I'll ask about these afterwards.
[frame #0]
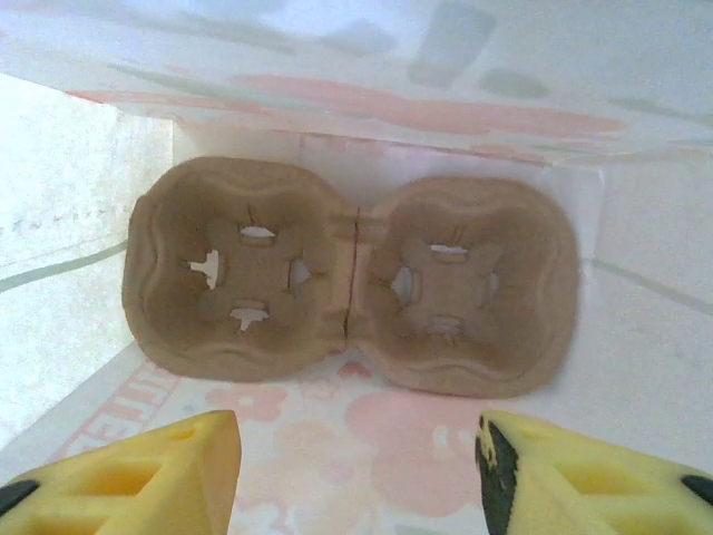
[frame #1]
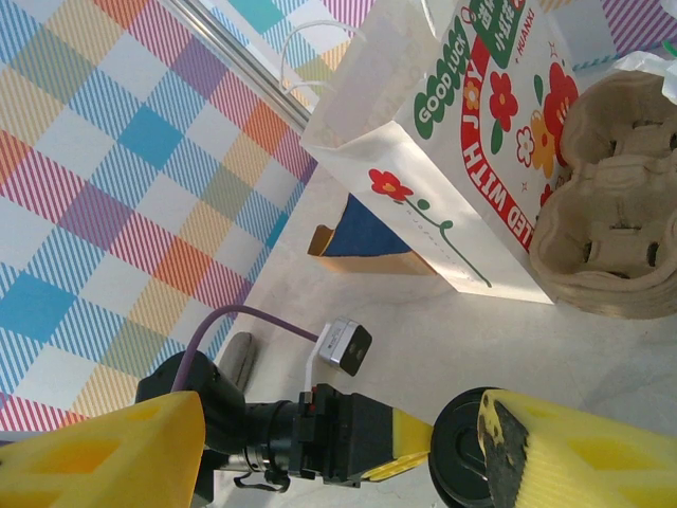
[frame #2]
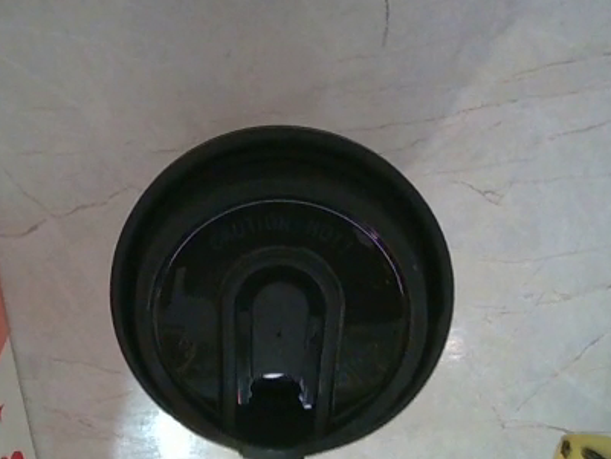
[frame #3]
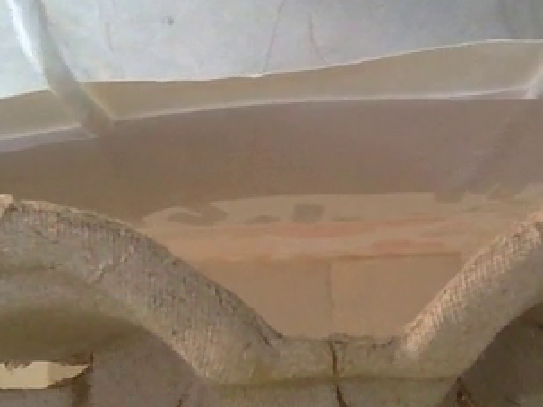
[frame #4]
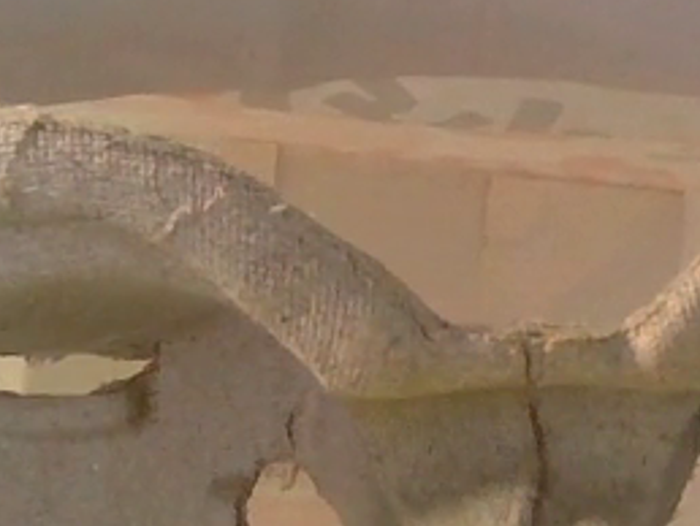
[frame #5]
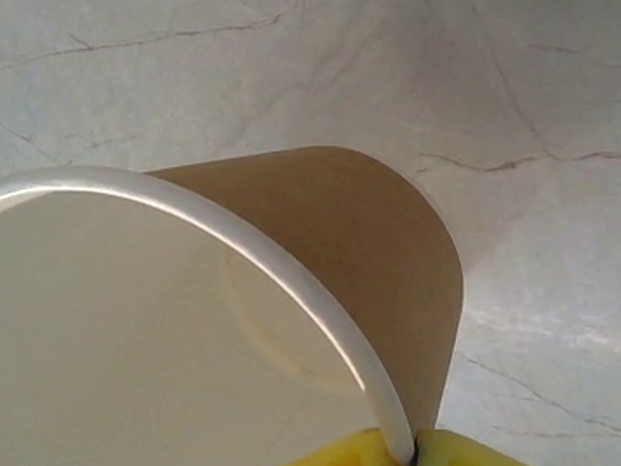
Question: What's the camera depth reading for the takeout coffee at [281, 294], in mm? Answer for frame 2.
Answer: 141

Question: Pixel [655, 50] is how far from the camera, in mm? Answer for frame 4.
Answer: 221

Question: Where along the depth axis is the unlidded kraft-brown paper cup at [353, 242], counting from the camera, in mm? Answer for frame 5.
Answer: 105

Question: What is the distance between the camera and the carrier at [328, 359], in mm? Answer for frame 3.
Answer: 77

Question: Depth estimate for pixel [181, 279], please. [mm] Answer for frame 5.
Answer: 165

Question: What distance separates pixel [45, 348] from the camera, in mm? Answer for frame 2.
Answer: 253

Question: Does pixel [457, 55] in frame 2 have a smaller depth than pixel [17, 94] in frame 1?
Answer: Yep

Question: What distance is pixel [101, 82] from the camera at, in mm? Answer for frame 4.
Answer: 217

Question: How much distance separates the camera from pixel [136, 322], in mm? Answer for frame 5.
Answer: 155

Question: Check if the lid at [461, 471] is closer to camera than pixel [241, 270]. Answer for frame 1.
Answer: Yep

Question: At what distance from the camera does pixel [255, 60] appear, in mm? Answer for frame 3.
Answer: 369

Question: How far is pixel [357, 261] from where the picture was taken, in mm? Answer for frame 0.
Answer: 219

